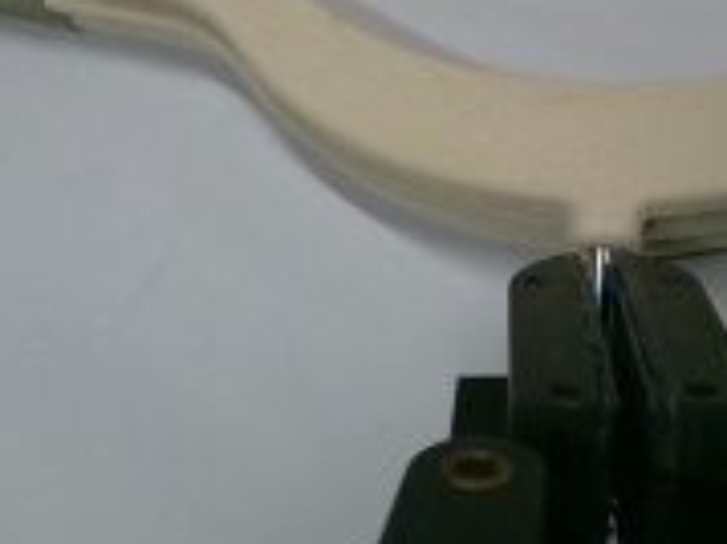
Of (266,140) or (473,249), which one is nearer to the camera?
(473,249)

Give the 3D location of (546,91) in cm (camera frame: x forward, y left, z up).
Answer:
(10.0, -2.1, 2.1)

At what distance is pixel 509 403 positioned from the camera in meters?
0.076

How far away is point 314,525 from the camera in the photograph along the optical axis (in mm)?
118

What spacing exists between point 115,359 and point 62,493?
0.020 meters

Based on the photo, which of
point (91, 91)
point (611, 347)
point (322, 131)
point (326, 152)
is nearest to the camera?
point (611, 347)

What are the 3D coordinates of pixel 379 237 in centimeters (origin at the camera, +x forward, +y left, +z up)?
(13.1, -0.3, 0.5)

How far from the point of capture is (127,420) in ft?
0.440

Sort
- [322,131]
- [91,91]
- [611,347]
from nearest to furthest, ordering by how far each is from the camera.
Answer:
1. [611,347]
2. [322,131]
3. [91,91]

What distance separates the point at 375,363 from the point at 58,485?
0.049m

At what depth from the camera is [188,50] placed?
157 mm

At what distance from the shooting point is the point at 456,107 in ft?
0.339

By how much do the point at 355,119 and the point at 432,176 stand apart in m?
0.013

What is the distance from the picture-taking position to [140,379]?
13.6 centimetres

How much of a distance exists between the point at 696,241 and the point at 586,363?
2.8 cm

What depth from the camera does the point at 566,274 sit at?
9.0 centimetres

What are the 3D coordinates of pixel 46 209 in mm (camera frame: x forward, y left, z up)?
(155, 50, 10)

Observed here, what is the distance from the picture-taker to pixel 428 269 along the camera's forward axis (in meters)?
0.126

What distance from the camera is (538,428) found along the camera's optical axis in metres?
0.072

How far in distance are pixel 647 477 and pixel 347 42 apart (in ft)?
0.224

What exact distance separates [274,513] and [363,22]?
0.079 metres
